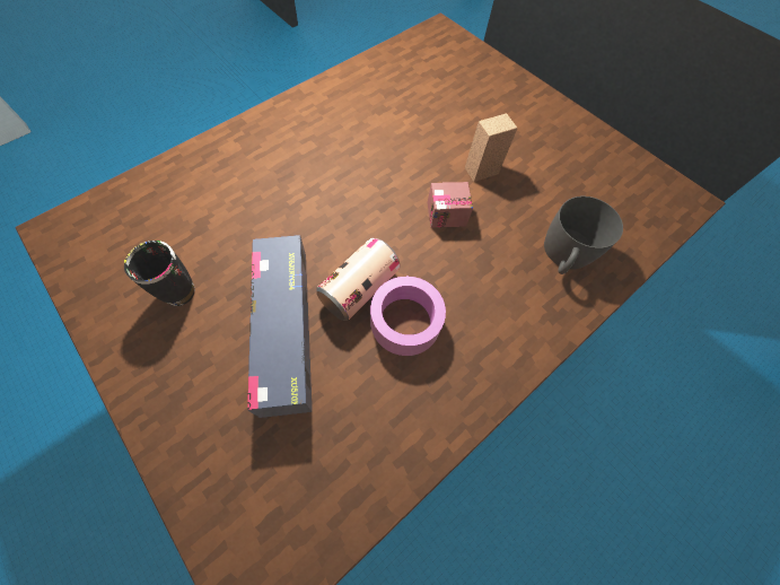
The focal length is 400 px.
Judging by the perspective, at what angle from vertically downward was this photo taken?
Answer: roughly 26 degrees
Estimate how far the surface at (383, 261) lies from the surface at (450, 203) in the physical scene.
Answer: roughly 15.8 centimeters
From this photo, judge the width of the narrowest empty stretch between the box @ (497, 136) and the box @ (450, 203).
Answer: roughly 5.1 centimeters
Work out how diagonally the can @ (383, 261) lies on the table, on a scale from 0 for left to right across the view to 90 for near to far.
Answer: roughly 49 degrees
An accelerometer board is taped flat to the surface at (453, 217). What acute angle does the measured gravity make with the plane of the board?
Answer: roughly 0 degrees
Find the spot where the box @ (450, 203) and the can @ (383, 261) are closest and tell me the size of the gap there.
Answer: roughly 10.6 centimeters
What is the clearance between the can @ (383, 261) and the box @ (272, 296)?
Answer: roughly 1.7 centimeters
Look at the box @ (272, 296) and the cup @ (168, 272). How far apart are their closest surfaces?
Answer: roughly 9.5 centimeters
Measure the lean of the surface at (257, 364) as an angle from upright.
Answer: roughly 90 degrees
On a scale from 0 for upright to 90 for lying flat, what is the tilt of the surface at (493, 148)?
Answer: roughly 0 degrees
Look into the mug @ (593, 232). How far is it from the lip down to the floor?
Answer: roughly 7.6 centimeters
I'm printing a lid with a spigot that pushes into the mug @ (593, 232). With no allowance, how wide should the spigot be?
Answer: roughly 9.2 centimeters
